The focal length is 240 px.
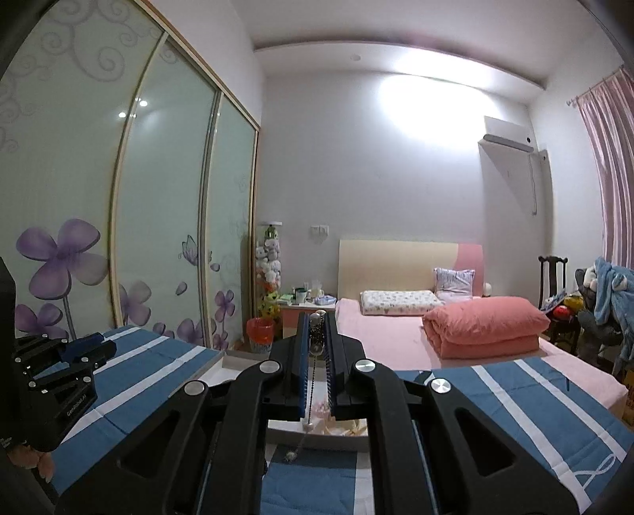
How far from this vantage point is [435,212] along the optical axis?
7.099ft

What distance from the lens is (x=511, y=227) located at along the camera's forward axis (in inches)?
79.77

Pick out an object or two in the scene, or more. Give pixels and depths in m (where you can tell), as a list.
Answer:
- thin chain [314, 376]
- tray [233, 362]: 0.449 m
- cluttered chair [602, 309]

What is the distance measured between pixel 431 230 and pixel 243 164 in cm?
190.4

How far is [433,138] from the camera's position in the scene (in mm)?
2135

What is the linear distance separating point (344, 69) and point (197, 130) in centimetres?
191.1

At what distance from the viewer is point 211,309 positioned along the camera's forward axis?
1.663 metres

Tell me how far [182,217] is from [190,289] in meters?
0.474

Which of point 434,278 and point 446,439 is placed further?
point 434,278

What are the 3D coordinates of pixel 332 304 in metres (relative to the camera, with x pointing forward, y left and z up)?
(2.092, -0.138, -0.404)

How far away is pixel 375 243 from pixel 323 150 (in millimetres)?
1066

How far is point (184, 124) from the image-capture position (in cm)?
123.2

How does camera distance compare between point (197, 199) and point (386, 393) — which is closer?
point (386, 393)

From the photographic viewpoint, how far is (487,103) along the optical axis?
1.986m

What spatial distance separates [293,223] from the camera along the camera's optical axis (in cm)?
236.9

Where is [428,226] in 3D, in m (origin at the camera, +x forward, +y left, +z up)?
(2.180, -1.075, 0.294)

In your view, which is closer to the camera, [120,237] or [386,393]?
[386,393]

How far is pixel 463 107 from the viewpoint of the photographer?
2.049 meters
